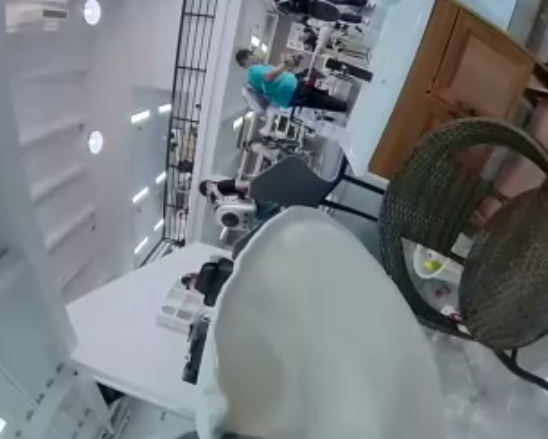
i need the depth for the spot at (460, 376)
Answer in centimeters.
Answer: 95cm.
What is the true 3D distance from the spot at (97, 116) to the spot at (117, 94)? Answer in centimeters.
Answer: 74cm.
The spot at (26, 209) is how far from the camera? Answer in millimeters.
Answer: 1518mm.
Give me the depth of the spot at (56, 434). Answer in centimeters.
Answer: 220cm.
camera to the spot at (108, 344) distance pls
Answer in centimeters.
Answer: 284cm.
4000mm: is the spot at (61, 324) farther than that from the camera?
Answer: Nope.
